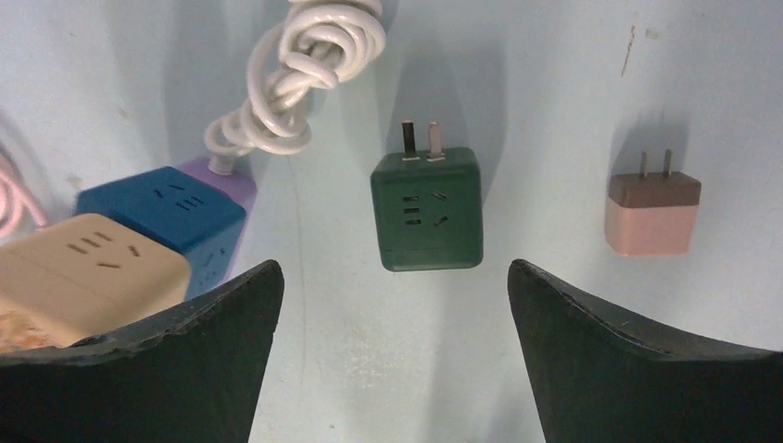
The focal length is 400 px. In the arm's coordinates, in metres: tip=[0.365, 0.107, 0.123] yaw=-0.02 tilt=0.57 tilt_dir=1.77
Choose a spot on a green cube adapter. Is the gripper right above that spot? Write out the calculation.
Green cube adapter: pixel (425, 185)
Spot straight below the gripper: (410, 218)
Gap right in the image ~ 0.008 m
Gap up in the image ~ 0.018 m
Image right, in the arm's axes = (cos(yaw), sin(yaw)) = (cos(-0.02), sin(-0.02)) = (1.000, -0.020)
Image up, in the arm's axes = (-sin(yaw), cos(yaw)) = (0.020, 1.000)
Move = gap right * image right + gap up * image up = 0.008 * (1.000, -0.020) + 0.018 * (0.020, 1.000) = (0.008, 0.018) m
New position = tip + move = (0.365, 0.107) + (0.008, 0.018) = (0.373, 0.125) m
Length of the move = sqrt(0.008**2 + 0.018**2) = 0.01970 m
Lined up (within 0.02 m)? 0.01970 < 0.02, so yes
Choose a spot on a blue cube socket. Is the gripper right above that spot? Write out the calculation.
Blue cube socket: pixel (159, 202)
Spot straight below the gripper: (410, 218)
Gap right in the image ~ -0.128 m
Gap up in the image ~ 0.010 m
Image right, in the arm's axes = (cos(yaw), sin(yaw)) = (cos(-0.02), sin(-0.02)) = (1.000, -0.020)
Image up, in the arm's axes = (-sin(yaw), cos(yaw)) = (0.020, 1.000)
Move = gap right * image right + gap up * image up = -0.128 * (1.000, -0.020) + 0.010 * (0.020, 1.000) = (-0.128, 0.013) m
New position = tip + move = (0.365, 0.107) + (-0.128, 0.013) = (0.237, 0.120) m
Length of the move = sqrt((-0.128)**2 + 0.013**2) = 0.129 m
Lined up (within 0.02 m)? 0.129 >= 0.02, so no
